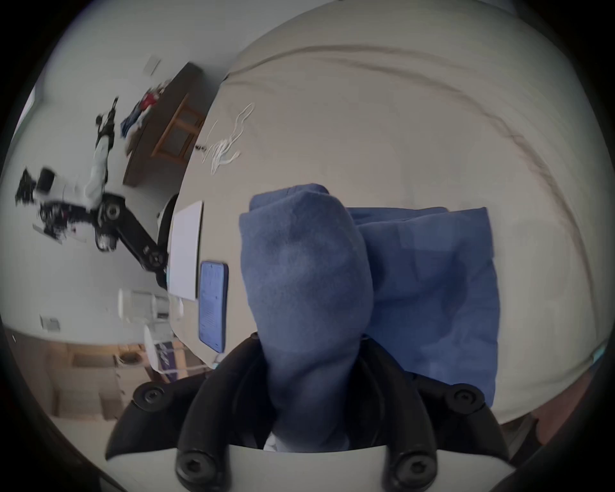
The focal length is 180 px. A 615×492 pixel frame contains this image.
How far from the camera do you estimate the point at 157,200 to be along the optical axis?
48.80 inches

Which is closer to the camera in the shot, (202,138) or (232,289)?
(232,289)

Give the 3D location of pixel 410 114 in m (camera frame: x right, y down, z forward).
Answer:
(0.122, -0.158, 0.156)

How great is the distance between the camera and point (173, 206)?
104.5cm

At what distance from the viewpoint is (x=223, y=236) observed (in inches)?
11.39

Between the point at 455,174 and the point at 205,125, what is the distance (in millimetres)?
716

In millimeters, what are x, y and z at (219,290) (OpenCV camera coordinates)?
(-144, 71, 270)

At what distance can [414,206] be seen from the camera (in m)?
0.151

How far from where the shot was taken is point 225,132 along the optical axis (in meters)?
0.369

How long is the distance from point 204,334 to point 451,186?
42.9 cm

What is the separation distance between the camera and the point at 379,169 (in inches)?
6.78

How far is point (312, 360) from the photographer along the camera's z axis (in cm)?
6.8

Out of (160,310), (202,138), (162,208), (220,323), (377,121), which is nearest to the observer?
(377,121)

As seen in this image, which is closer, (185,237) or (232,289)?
(232,289)

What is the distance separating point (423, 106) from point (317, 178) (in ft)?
0.547

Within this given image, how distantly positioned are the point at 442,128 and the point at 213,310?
1.364ft

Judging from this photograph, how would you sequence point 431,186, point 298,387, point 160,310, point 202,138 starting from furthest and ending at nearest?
point 202,138, point 160,310, point 431,186, point 298,387

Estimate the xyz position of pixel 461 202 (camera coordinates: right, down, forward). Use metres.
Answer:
(0.143, -0.042, 0.127)

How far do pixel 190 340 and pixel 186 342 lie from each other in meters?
0.023

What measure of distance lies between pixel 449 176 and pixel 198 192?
47.4 centimetres

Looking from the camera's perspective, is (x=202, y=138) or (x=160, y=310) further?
(x=202, y=138)

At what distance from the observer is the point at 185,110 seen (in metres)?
0.765

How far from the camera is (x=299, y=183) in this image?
222 millimetres
